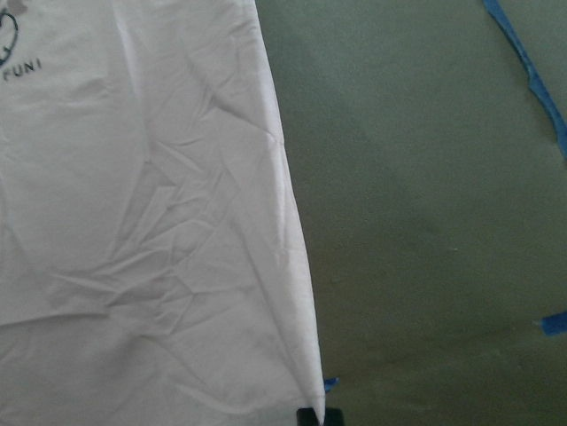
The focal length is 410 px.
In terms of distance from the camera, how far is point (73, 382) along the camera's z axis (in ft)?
0.909

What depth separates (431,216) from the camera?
26.6cm

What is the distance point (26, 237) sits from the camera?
0.309 meters

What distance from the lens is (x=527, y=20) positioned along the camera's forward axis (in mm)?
292

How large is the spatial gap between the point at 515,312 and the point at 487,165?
9.4 cm

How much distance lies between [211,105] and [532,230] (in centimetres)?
23.5

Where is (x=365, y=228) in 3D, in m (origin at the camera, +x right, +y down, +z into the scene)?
(0.053, 0.011, 0.271)

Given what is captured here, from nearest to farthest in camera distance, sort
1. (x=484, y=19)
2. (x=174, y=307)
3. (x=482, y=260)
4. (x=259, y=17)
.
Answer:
(x=482, y=260) < (x=174, y=307) < (x=484, y=19) < (x=259, y=17)

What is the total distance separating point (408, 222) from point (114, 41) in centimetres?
28.3

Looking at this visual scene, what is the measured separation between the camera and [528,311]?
0.242 metres

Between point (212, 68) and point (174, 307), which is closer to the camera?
point (174, 307)

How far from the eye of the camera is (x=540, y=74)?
0.280 meters

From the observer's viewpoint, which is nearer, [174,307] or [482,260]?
[482,260]

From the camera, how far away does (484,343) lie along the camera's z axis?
0.242 metres

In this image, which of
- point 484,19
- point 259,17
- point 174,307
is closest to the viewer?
point 174,307

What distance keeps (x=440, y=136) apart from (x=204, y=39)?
0.198 m

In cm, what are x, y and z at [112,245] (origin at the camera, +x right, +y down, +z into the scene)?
(-12.4, 2.4, 29.5)

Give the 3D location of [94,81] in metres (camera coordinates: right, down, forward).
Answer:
(-0.158, -0.108, 0.339)

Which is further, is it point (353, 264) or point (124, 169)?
point (124, 169)

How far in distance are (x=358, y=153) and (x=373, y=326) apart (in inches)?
4.56

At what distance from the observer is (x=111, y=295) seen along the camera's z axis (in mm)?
284

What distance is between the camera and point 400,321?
0.827ft

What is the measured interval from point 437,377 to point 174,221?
19.8cm
